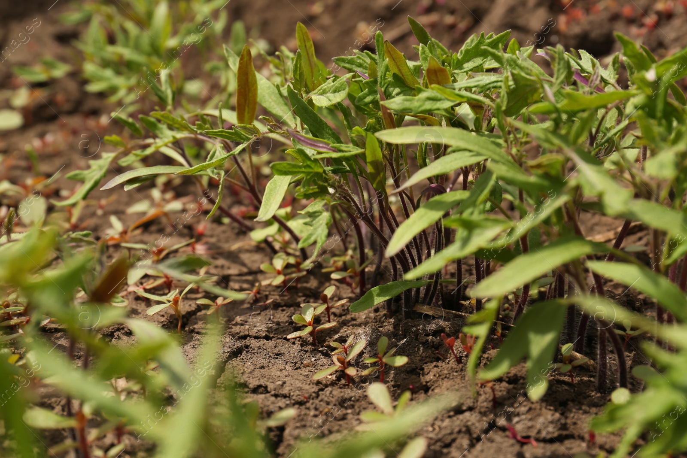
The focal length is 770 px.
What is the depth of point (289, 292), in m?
0.30
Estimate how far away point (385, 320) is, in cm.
27.2
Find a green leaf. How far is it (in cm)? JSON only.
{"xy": [536, 265], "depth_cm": 18.4}
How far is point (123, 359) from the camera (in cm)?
17.7
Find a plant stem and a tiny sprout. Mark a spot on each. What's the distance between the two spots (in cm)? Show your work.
Plant stem: pixel (602, 360), depth ≈ 22.9 cm
Tiny sprout: pixel (167, 303), depth ≈ 27.4 cm
Gap across the image ≈ 14.1 cm
Depth gap = 27.4 - 22.9 = 4.5 cm
Straight-line distance = √(gap across the image² + depth gap²) = √(14.1² + 4.5²) = 14.8 cm
